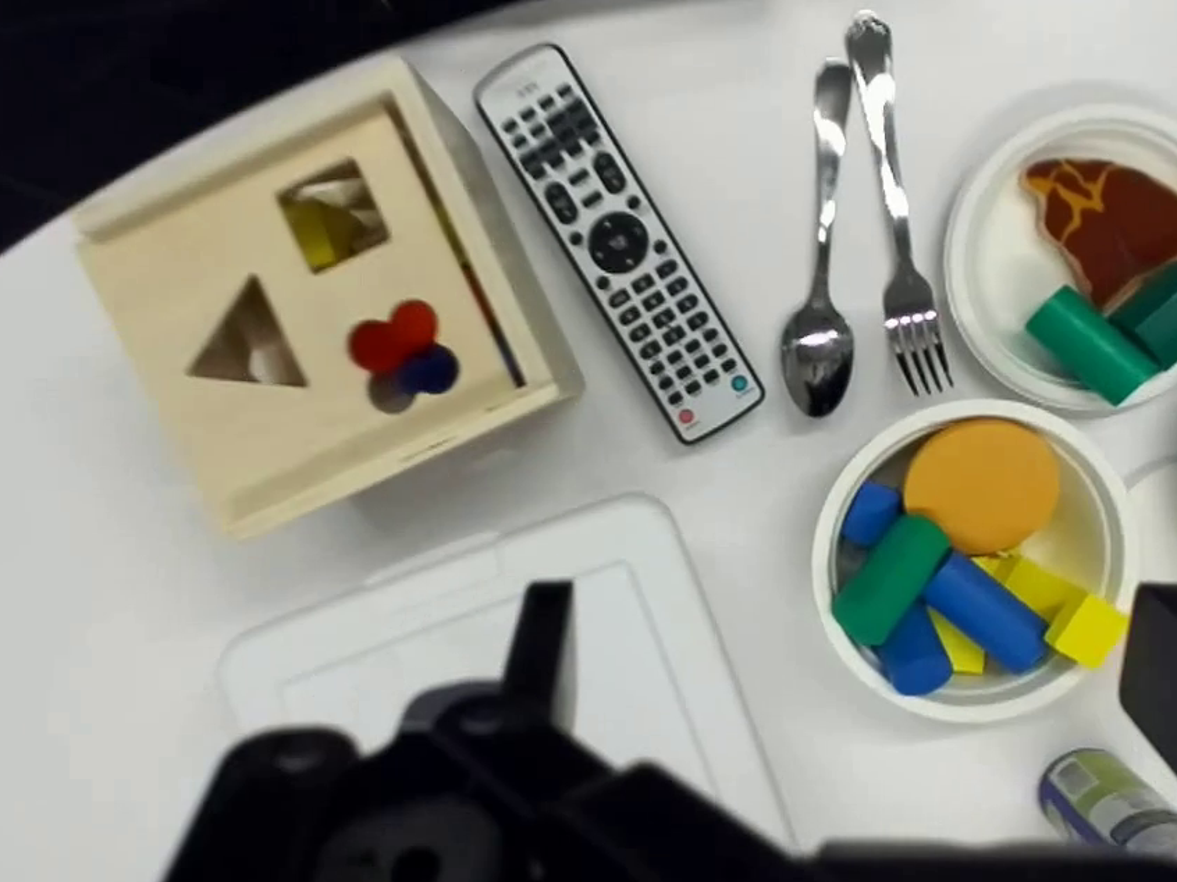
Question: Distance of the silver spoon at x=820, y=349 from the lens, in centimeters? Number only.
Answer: 51.5

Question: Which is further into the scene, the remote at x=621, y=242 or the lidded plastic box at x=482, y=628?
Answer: remote

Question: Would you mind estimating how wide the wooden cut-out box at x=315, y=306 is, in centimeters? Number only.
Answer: 15.0

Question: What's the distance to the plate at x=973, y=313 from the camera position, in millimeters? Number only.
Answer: 514

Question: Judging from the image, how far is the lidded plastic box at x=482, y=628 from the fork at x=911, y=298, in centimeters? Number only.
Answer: 27.7

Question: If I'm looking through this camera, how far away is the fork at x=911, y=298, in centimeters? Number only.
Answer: 51.9

